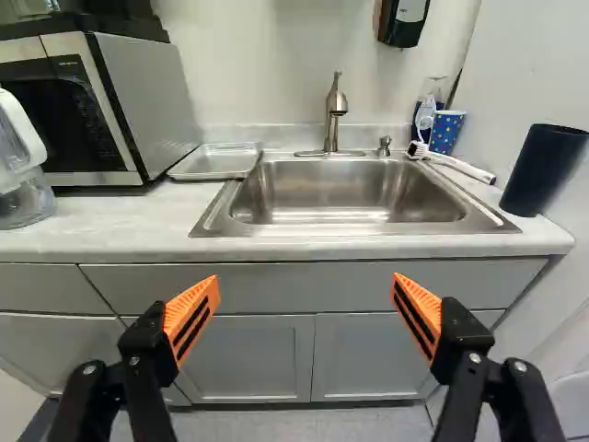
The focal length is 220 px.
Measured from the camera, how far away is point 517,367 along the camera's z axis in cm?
9.8

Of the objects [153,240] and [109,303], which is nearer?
[153,240]

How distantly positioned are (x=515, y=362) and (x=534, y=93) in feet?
2.144

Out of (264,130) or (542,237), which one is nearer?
(542,237)

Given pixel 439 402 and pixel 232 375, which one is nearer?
pixel 232 375

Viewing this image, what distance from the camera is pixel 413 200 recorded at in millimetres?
709

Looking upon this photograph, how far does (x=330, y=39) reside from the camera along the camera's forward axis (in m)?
0.698

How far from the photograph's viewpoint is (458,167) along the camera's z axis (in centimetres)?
65.3

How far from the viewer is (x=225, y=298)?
0.460m

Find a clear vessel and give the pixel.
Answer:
(433,91)

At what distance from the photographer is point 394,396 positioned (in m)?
0.812

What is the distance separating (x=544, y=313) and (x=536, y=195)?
244 mm

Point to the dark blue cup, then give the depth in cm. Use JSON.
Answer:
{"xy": [544, 171], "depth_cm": 39.4}

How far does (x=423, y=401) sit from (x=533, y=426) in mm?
1113

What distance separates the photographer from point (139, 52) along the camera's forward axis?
49.3cm

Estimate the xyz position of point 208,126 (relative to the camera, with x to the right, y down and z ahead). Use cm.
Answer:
(-35.2, -38.3, 81.4)

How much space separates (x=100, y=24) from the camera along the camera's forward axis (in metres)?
0.410

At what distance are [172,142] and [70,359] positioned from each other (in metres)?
0.692

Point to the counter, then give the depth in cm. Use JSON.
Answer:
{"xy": [119, 222], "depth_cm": 44.7}

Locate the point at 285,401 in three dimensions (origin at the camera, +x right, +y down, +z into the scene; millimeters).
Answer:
(-65, 641, 813)
